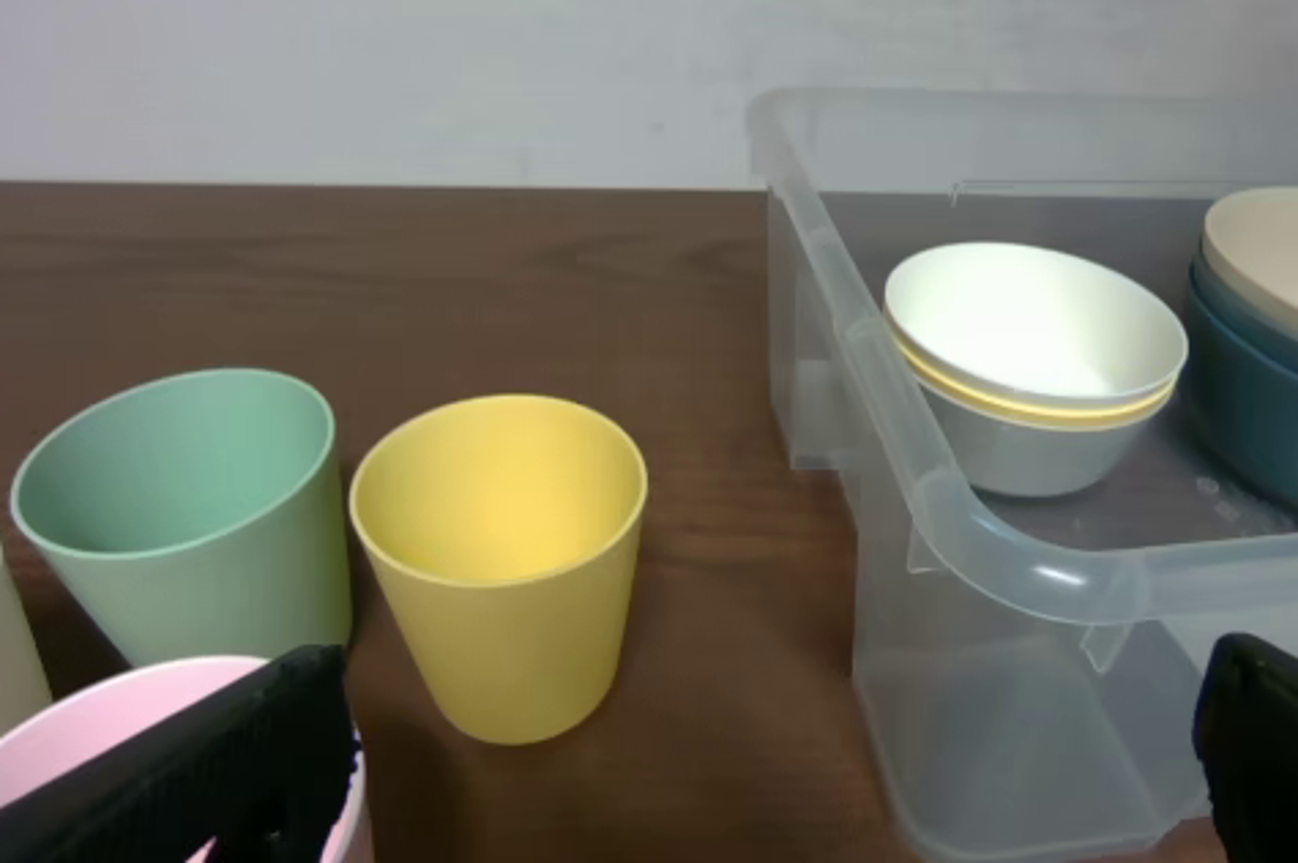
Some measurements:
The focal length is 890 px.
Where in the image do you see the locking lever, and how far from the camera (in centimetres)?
No locking lever visible.
